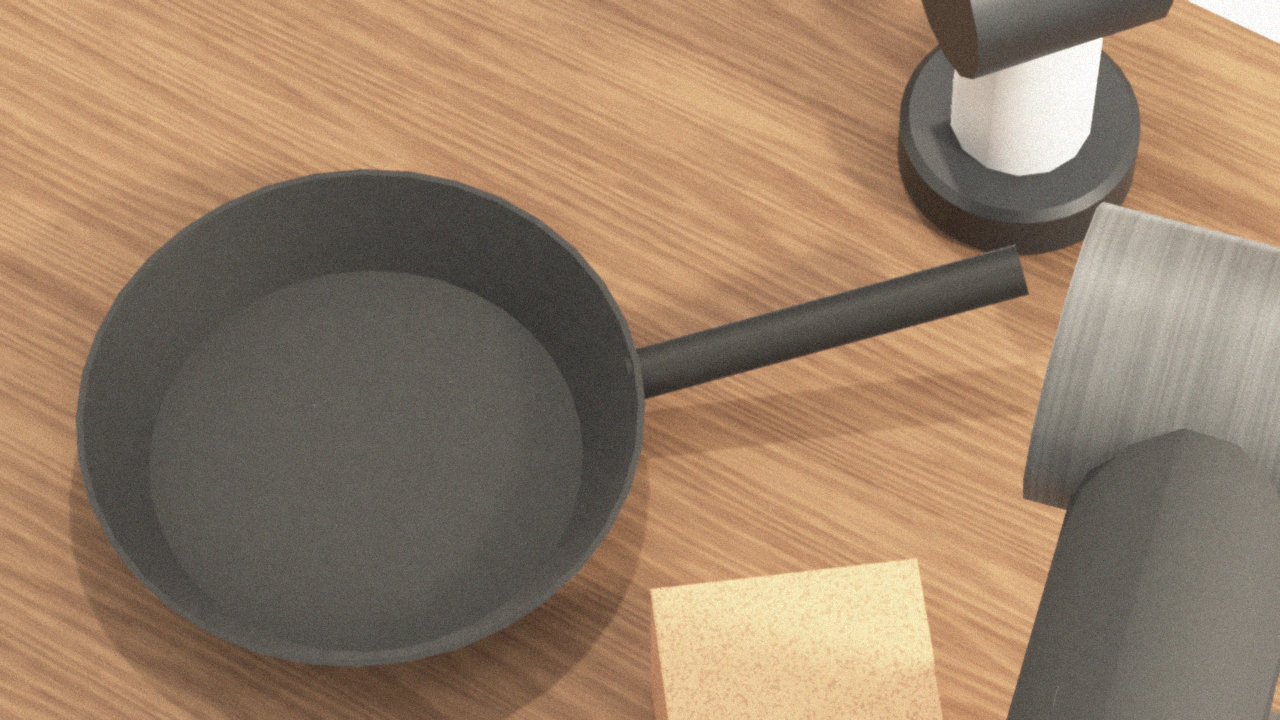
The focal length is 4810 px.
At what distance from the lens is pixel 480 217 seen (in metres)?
2.083

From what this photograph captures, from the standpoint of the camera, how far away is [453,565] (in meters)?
2.036

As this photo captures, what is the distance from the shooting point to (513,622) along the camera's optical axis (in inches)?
77.81

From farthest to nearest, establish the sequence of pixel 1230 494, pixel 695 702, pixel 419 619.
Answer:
pixel 419 619
pixel 695 702
pixel 1230 494

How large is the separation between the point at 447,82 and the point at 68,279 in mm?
193

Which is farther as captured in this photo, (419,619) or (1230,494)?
(419,619)

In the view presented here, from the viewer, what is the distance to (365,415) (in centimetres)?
207.2

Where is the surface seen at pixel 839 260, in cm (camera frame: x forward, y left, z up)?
(211.3, -8.8, 4.4)

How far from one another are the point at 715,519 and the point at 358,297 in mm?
189

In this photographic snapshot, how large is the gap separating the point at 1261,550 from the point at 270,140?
74.3 centimetres

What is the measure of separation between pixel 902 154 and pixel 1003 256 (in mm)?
106

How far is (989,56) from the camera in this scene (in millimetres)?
1975

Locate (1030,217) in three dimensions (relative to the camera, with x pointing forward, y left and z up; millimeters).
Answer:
(2085, -169, 62)

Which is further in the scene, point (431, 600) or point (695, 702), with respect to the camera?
point (431, 600)

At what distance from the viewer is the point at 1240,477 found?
1520 millimetres

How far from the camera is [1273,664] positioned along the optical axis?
1.528m

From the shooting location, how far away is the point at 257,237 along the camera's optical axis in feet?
6.851

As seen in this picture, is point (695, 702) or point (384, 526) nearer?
point (695, 702)

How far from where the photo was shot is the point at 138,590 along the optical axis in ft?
6.678

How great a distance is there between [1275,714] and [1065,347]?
1.218 ft

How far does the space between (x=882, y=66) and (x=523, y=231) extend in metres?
0.197

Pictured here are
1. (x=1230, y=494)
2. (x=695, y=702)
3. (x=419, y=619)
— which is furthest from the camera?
(x=419, y=619)

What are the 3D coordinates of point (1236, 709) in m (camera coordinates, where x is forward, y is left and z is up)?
(1.504, -0.186, -0.109)
